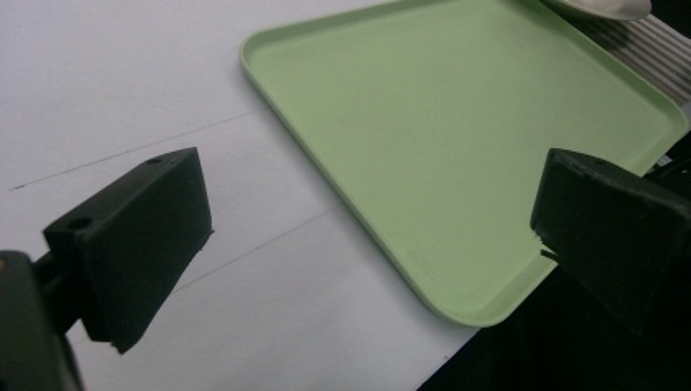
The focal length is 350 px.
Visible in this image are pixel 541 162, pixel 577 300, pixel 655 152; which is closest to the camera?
pixel 577 300

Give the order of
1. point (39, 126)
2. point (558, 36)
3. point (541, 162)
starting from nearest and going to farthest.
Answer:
point (39, 126) < point (541, 162) < point (558, 36)

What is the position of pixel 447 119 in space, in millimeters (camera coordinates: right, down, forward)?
(84, -61, 288)

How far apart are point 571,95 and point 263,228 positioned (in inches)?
13.17

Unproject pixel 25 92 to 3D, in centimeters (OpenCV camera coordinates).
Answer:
(-19.8, -6.4, 21.7)

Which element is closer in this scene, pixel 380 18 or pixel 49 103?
pixel 49 103

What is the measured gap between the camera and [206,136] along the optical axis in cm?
23.1

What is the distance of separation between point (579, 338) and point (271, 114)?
0.259 m

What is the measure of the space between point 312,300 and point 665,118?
1.401ft

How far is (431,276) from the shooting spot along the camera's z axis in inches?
8.36

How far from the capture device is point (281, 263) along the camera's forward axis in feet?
0.647

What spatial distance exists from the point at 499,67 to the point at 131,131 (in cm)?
32.5

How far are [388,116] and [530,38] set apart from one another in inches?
9.62

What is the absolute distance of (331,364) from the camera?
0.176 metres

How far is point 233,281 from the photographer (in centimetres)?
18.6

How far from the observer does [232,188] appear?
215mm

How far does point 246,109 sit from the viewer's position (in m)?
0.251

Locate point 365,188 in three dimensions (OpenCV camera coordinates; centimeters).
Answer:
(1.5, -0.4, 23.4)

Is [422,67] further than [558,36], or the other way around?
[558,36]

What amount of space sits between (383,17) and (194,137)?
8.92 inches

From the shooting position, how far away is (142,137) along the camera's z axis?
0.721ft

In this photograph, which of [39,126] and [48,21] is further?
[48,21]

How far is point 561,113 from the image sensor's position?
1.084 feet
